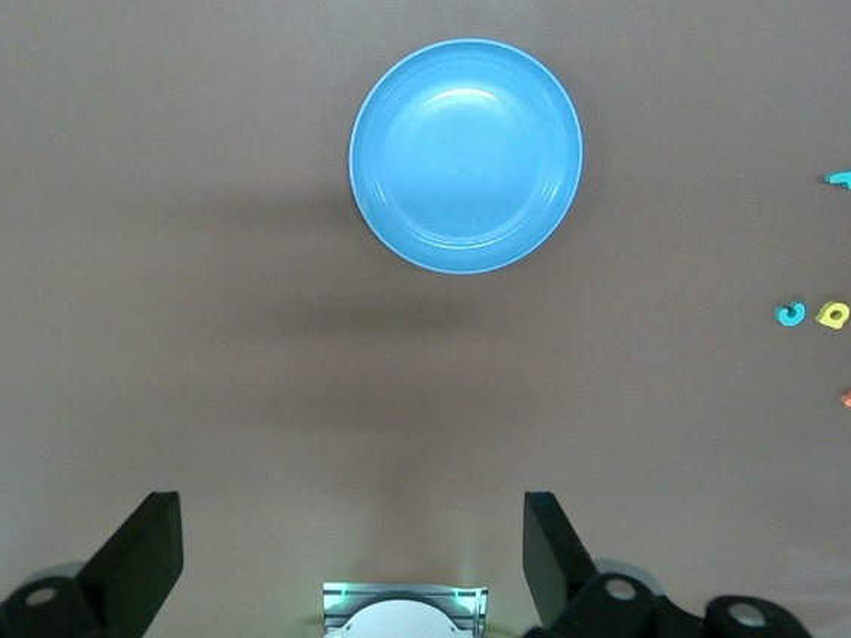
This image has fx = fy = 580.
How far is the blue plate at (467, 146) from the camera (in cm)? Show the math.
True size ~ 19.5 cm
Opposite edges: (466, 39), (466, 272)
Size in pixels = 272 - 39 = 233 px
Distance from the camera = focal length * true size / size in pixels = 580 * 19.5 / 233 = 48.5 cm
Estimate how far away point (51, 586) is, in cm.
10.7
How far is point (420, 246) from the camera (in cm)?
52.6
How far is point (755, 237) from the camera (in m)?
0.540
